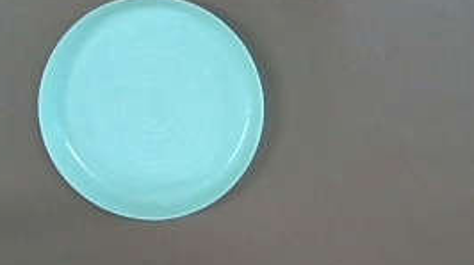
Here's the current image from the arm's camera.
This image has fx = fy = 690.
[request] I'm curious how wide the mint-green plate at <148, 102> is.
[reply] Approximately 18.5cm.
